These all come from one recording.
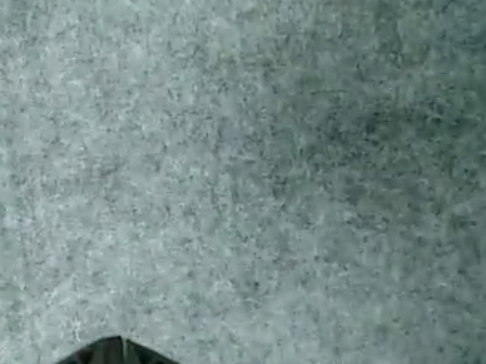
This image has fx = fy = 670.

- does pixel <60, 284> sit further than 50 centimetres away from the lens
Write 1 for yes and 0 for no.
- 0
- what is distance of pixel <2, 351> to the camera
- 23.3 centimetres
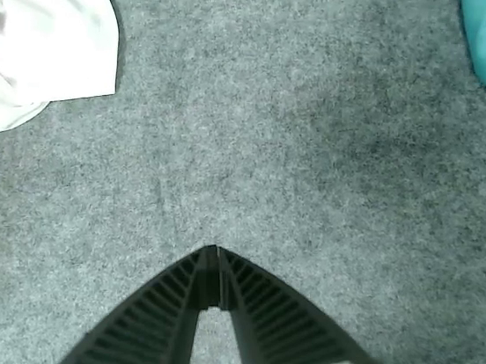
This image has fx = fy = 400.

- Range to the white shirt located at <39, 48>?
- 25.0 centimetres
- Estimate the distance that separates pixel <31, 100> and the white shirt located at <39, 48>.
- 3.3 centimetres
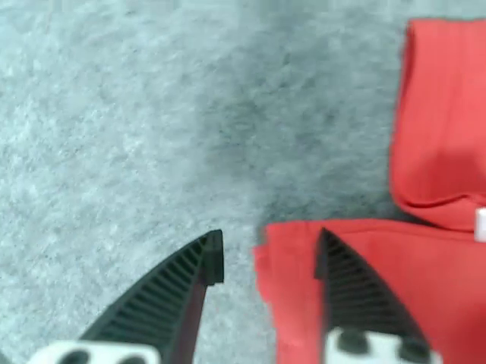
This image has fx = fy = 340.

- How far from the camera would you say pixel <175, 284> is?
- 10.1 centimetres
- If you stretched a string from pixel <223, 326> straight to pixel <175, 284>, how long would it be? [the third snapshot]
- 7.5 centimetres
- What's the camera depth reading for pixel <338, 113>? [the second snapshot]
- 23.8 centimetres
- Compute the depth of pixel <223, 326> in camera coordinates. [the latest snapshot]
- 16.4 centimetres
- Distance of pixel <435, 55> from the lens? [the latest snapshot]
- 13.3 centimetres
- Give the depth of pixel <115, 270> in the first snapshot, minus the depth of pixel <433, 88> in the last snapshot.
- 9.9 centimetres
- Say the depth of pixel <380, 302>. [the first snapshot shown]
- 23.5 centimetres
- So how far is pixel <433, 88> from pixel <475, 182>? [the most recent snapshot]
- 4.1 centimetres
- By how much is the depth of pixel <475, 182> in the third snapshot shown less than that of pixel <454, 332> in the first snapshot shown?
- 9.6 centimetres
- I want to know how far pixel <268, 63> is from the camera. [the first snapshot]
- 23.9 centimetres
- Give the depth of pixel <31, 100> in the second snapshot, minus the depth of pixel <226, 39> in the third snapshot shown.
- 10.4 centimetres
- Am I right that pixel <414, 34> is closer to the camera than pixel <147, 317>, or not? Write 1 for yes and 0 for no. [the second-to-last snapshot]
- 0
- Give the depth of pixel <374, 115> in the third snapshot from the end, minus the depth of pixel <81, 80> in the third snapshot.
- 7.3 centimetres
